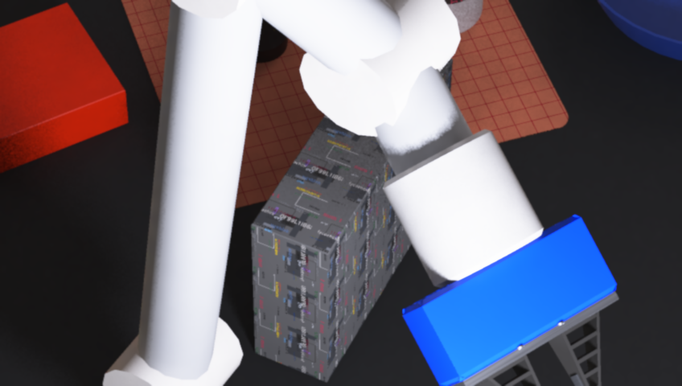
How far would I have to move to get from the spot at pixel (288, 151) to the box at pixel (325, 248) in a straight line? The straight-line distance between the spot at pixel (288, 151) and the box at pixel (325, 248) is 0.3 m.
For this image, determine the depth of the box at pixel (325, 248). The distance between the lens and the box at pixel (325, 248) is 1.7 m.
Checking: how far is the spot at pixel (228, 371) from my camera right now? The spot at pixel (228, 371) is at a depth of 1.7 m.
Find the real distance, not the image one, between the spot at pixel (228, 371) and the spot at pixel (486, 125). As the crow flies, the spot at pixel (228, 371) to the spot at pixel (486, 125) is 0.4 m.
